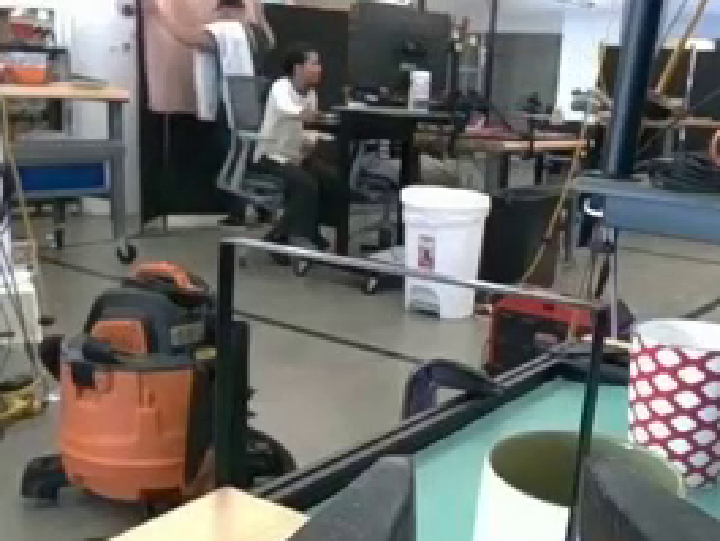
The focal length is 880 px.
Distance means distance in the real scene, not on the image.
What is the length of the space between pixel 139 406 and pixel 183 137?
286.8 centimetres

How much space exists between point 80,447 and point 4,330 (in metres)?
1.04

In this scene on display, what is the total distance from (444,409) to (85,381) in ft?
5.16

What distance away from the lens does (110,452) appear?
2063mm

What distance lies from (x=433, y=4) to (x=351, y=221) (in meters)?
1.42

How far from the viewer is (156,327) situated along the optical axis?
209.8 centimetres

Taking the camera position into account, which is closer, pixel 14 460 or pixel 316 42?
pixel 14 460

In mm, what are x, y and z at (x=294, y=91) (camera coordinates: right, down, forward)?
(-315, -877, 4459)

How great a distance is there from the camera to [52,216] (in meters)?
4.53

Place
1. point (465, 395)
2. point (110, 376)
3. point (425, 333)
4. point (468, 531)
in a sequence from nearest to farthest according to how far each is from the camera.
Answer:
1. point (468, 531)
2. point (465, 395)
3. point (110, 376)
4. point (425, 333)

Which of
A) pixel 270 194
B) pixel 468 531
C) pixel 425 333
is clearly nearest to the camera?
pixel 468 531

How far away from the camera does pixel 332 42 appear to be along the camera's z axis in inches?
185.36

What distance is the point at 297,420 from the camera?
270.7cm

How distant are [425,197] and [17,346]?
174.1 centimetres

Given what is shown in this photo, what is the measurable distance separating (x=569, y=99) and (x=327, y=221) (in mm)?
1543

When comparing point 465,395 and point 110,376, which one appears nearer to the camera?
point 465,395

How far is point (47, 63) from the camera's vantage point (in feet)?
14.27

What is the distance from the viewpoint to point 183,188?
472.0 centimetres

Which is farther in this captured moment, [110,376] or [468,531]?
[110,376]

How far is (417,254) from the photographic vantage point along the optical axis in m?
3.90

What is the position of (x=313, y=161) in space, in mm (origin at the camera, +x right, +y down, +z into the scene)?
(-222, -529, 4437)

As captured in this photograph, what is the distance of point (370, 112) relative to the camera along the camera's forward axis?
4.45m

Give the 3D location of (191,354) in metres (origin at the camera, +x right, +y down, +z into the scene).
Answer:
(-0.394, 0.201, 2.094)
